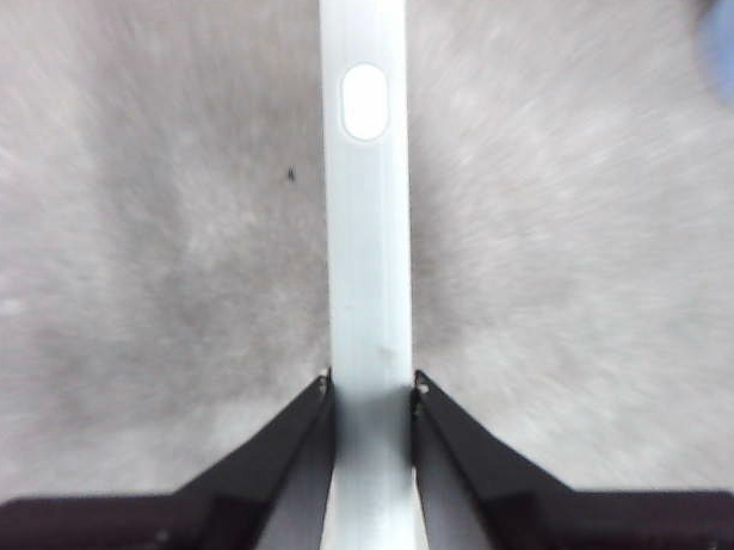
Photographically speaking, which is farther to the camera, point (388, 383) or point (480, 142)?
point (480, 142)

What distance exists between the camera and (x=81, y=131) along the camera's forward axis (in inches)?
7.81

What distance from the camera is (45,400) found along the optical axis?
18.5 centimetres

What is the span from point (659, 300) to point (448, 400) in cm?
13.6

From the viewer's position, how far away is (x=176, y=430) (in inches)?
7.36

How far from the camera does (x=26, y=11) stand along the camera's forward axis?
20.2 cm

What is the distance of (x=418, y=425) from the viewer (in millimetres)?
111

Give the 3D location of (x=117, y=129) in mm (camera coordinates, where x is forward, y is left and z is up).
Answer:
(199, 91, 53)

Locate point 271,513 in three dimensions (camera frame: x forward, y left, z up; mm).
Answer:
(77, 14, -34)

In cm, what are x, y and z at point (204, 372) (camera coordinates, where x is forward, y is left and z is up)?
(19.0, 5.7, -3.4)

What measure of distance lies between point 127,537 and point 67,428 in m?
0.156

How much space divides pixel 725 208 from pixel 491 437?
17.8 cm

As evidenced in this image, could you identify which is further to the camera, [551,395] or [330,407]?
[551,395]

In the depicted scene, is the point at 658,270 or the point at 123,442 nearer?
the point at 123,442

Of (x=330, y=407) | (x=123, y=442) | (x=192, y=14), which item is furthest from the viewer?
(x=192, y=14)

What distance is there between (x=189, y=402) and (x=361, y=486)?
0.311 feet

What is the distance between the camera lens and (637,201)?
0.212m

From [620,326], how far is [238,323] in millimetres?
142

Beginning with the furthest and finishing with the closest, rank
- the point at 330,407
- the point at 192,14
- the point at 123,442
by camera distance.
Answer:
the point at 192,14, the point at 123,442, the point at 330,407

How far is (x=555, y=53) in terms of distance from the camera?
0.218 metres

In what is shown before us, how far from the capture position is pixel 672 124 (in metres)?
0.217

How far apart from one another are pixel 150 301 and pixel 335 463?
4.16 inches

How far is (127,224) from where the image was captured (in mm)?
195
